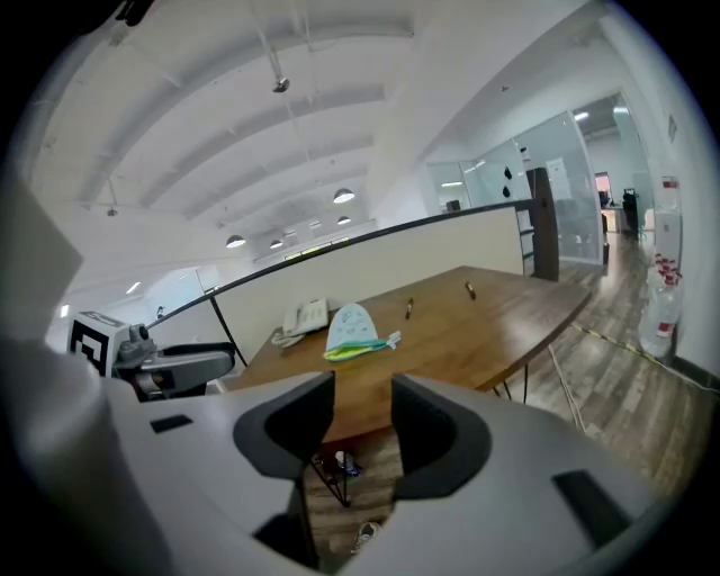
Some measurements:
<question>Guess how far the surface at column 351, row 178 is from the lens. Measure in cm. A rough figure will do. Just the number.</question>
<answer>442</answer>
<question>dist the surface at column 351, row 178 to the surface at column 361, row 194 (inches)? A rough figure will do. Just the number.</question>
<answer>22</answer>
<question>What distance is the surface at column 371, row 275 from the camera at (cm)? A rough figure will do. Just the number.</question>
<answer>76</answer>
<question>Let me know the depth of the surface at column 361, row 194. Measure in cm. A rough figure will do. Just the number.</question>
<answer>473</answer>
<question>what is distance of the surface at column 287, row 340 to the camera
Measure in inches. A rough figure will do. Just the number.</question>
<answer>21</answer>
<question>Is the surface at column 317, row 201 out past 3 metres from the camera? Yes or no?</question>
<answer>Yes</answer>
